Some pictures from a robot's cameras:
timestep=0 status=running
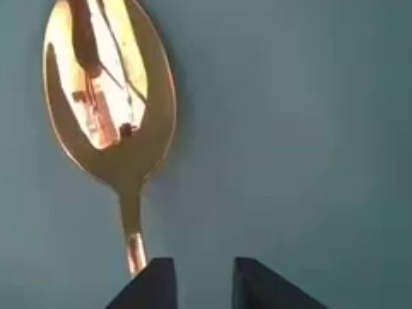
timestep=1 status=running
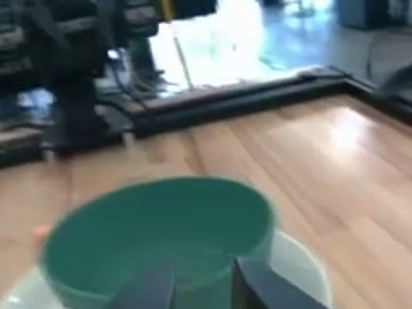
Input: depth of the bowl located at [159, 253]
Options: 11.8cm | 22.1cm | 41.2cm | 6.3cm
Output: 41.2cm
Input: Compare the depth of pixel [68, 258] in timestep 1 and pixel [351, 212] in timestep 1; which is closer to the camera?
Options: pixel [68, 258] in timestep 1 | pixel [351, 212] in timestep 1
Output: pixel [68, 258] in timestep 1
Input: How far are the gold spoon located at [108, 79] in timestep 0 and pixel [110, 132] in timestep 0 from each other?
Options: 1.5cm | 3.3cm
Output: 1.5cm
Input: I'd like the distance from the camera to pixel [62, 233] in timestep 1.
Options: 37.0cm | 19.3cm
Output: 37.0cm
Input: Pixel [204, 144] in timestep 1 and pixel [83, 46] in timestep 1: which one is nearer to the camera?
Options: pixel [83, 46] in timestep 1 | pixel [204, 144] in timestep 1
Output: pixel [83, 46] in timestep 1
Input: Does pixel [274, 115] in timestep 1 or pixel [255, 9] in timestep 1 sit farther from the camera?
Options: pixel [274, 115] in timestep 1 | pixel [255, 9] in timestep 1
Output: pixel [255, 9] in timestep 1
